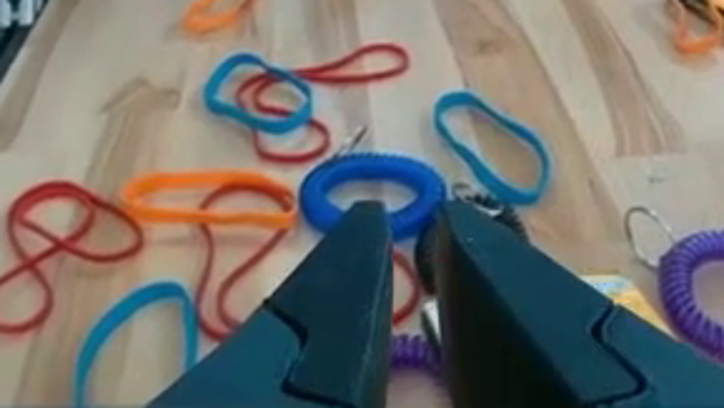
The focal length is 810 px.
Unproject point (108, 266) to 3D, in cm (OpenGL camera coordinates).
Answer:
(-9.3, -2.2, -30.1)

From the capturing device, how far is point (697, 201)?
1.022 feet

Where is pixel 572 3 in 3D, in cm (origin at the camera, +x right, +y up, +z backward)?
(11.5, 11.0, -43.9)

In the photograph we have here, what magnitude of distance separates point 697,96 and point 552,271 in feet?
1.028

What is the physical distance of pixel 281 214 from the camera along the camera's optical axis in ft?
1.024

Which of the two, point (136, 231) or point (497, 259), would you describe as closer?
point (497, 259)

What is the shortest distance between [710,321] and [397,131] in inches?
5.90

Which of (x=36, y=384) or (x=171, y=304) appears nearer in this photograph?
(x=36, y=384)

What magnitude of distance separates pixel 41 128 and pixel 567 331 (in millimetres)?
346

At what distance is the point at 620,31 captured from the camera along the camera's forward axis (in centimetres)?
41.4

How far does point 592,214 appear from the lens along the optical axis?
0.310m

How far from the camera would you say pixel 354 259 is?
86mm

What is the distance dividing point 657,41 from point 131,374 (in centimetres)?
29.4

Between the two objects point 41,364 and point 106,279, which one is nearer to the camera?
point 41,364

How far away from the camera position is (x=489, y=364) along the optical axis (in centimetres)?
8.6

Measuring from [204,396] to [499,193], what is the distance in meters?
0.267

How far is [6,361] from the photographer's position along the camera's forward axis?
268mm

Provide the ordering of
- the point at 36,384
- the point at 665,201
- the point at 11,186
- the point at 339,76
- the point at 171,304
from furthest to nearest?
the point at 339,76 → the point at 11,186 → the point at 665,201 → the point at 171,304 → the point at 36,384

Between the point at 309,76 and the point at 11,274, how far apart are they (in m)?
0.165

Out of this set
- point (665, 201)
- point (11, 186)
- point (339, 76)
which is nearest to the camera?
point (665, 201)

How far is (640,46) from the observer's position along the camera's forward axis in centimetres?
40.2

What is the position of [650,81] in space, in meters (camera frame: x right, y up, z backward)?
(0.134, 0.058, -0.377)

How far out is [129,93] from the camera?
392mm
